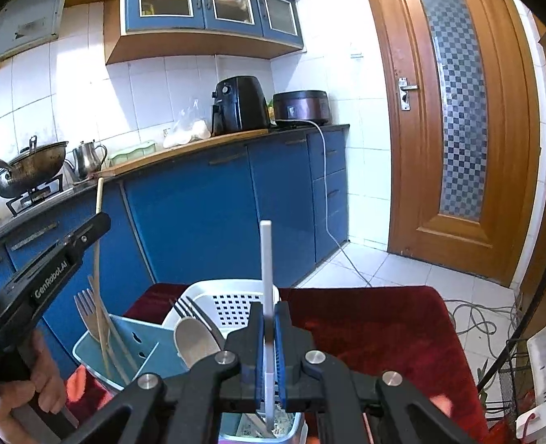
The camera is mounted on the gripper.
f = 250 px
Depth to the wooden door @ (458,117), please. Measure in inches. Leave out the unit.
35.9
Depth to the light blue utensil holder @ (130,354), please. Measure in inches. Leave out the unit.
7.8
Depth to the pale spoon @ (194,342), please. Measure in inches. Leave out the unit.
5.9
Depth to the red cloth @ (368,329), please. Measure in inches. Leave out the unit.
12.1
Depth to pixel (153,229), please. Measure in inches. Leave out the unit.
26.7
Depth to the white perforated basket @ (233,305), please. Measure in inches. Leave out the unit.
12.7
